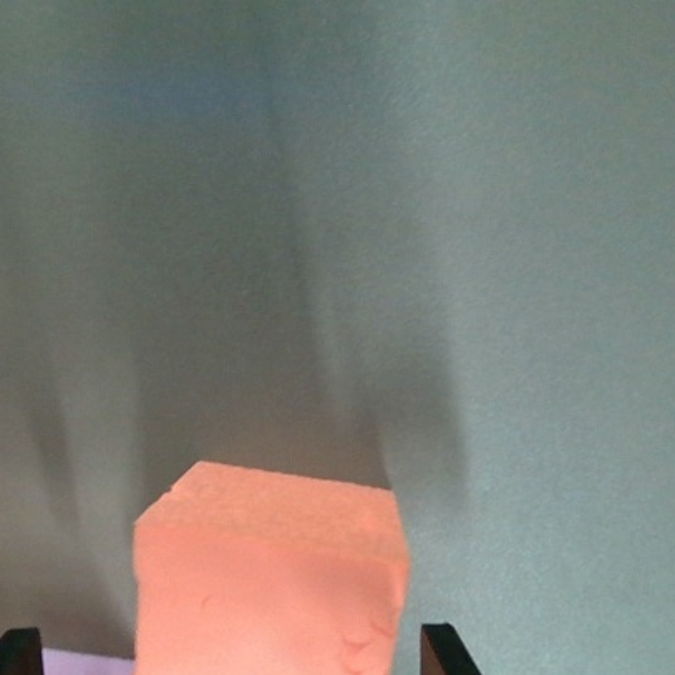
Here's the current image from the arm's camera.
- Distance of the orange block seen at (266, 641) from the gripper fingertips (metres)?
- The gap is 0.028 meters.
